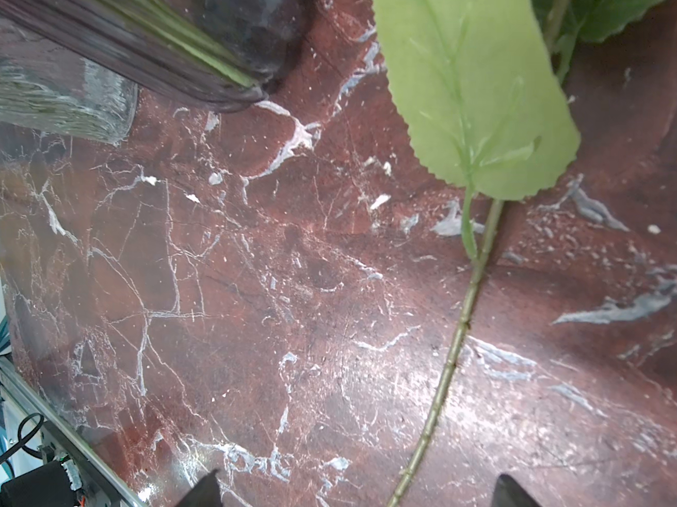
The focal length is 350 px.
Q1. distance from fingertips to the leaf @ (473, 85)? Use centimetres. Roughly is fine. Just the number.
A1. 11

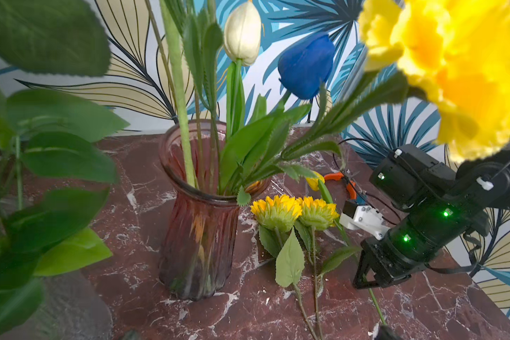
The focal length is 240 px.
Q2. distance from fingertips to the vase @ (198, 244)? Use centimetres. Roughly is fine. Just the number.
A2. 16

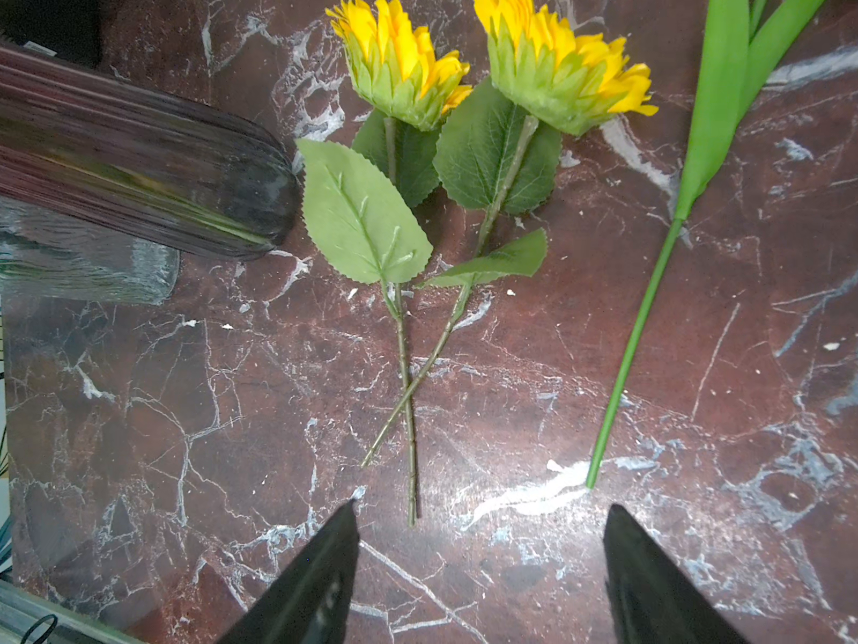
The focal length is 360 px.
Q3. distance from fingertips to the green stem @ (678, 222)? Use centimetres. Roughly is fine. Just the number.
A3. 17

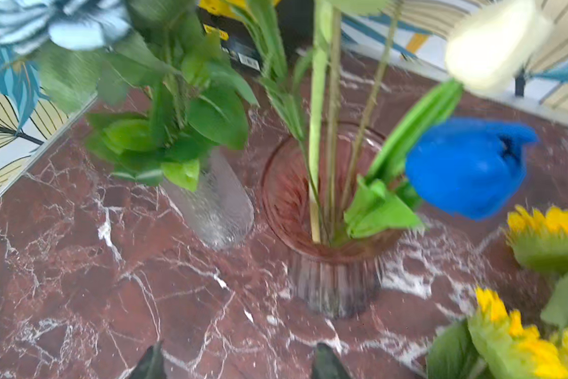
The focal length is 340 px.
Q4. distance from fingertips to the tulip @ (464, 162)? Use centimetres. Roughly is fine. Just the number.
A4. 10

